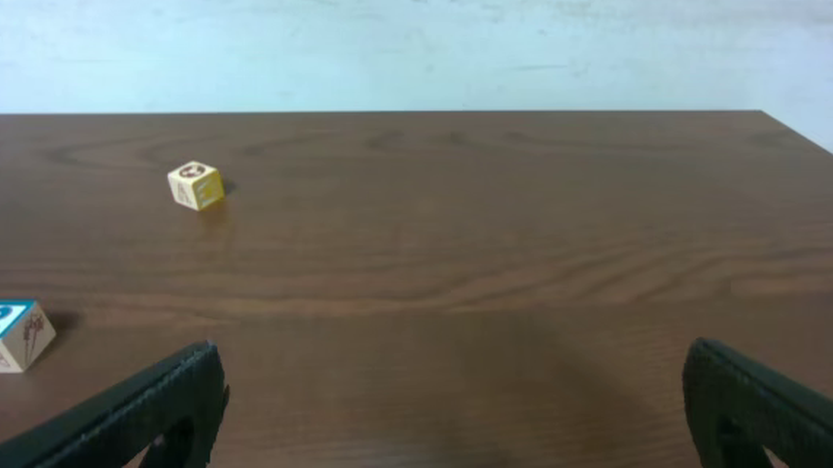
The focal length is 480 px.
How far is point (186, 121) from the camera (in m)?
0.565
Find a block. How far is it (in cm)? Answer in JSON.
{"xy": [18, 328], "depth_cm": 27.2}
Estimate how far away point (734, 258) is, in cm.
39.8
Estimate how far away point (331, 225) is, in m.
0.411
